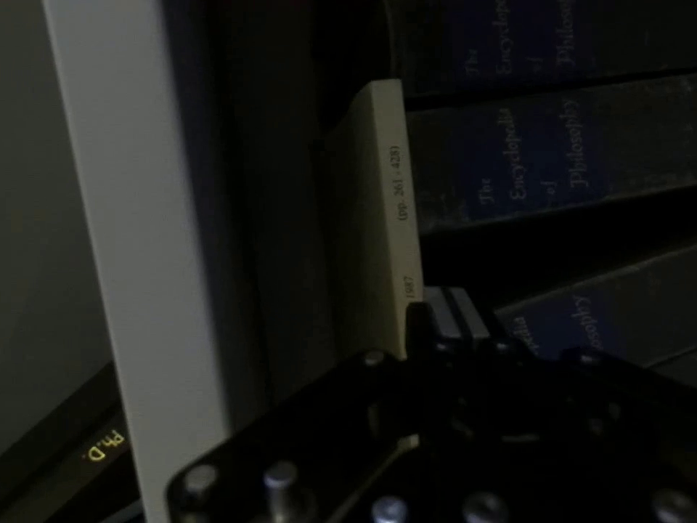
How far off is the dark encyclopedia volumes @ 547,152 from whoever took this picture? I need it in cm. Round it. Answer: 22 centimeters
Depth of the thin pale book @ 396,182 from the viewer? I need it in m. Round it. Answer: 0.17 meters
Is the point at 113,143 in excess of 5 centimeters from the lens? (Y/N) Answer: Y
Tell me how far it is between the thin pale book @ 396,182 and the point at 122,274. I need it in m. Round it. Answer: 0.09 meters
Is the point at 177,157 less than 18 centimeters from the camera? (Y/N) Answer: Y
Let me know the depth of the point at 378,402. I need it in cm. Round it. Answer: 11 centimeters
